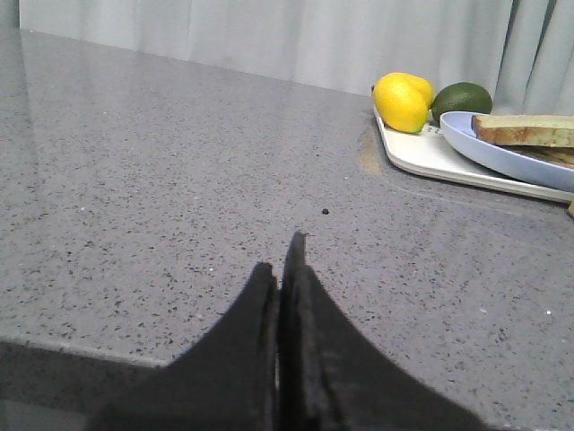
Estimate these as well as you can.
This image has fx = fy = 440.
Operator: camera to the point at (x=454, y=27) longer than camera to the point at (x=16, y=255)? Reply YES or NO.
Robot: YES
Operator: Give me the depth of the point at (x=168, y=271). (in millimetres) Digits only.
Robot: 241
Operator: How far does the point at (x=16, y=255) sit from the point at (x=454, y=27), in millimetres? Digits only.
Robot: 707
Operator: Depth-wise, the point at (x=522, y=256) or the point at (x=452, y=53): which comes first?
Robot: point at (x=522, y=256)
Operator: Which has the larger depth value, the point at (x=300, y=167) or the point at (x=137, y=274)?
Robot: point at (x=300, y=167)
